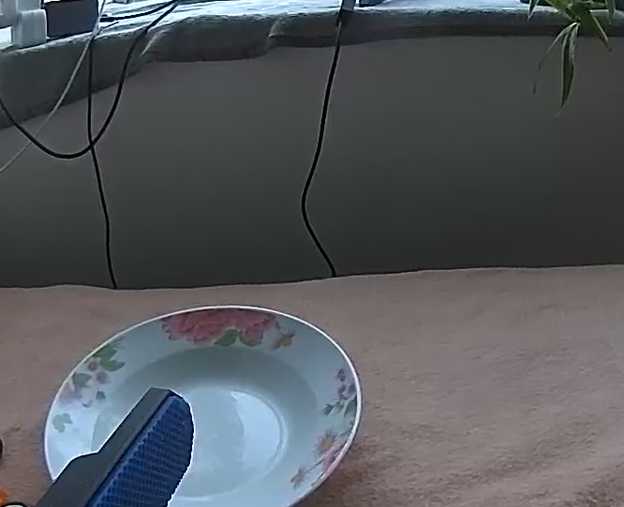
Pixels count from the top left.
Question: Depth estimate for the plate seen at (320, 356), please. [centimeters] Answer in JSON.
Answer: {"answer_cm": 33.2}

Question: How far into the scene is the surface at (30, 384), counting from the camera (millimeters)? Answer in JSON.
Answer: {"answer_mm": 370}

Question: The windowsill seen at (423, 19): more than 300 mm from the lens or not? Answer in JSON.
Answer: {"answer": true}

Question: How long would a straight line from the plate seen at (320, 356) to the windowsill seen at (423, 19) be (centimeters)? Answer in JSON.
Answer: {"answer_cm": 32.5}

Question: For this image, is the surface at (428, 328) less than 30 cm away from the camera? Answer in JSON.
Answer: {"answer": false}

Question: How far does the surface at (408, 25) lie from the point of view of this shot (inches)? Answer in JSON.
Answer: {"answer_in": 19.2}

